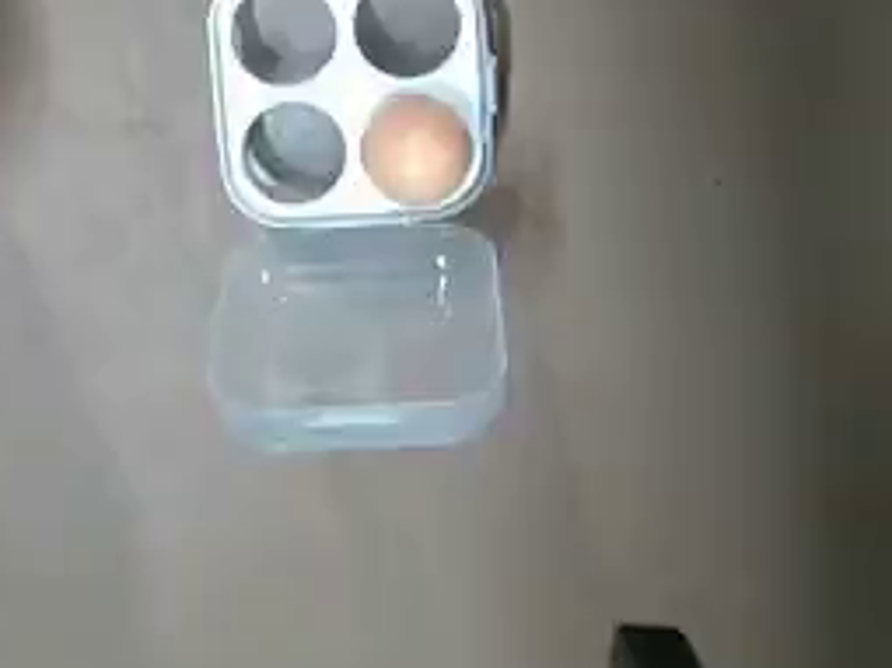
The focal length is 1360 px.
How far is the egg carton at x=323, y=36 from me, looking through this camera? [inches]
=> 20.9 inches.
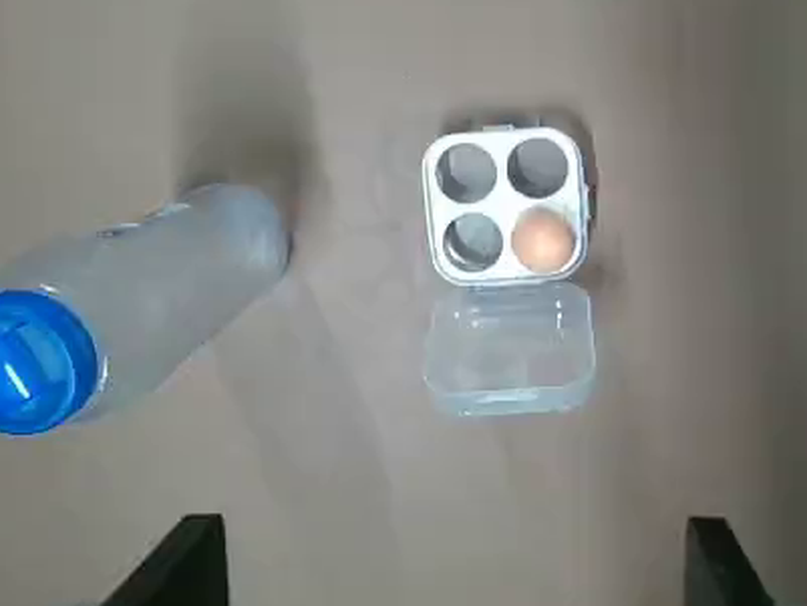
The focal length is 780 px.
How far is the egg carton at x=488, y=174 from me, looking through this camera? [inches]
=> 20.7 inches.
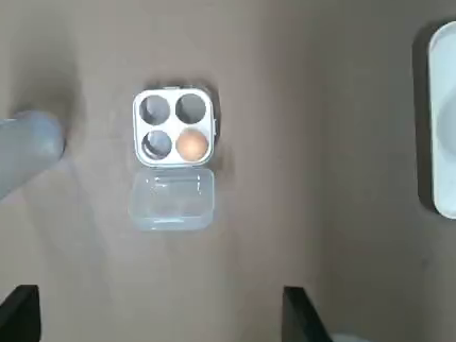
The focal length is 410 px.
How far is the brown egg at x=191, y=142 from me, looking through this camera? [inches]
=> 21.0 inches.
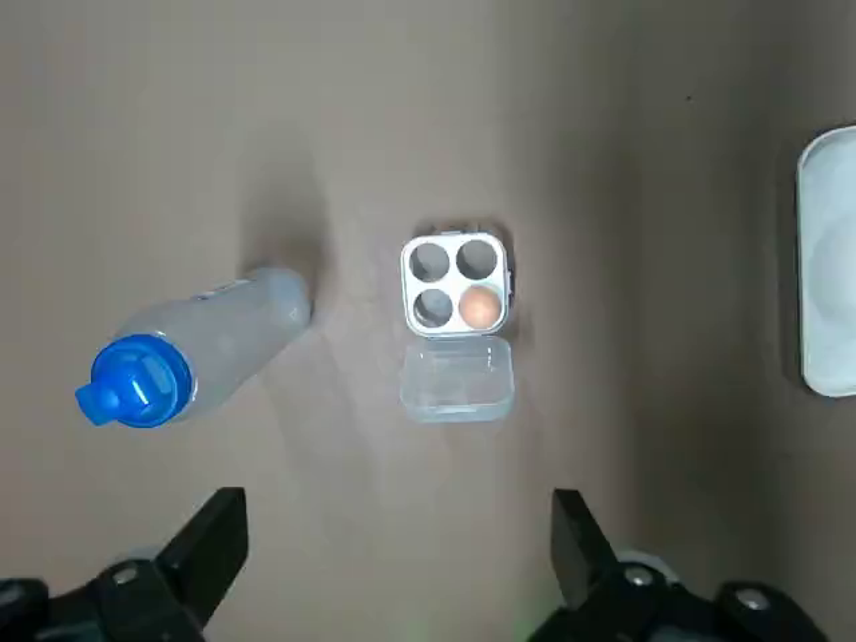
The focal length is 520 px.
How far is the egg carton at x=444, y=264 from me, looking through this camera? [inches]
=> 20.9 inches.
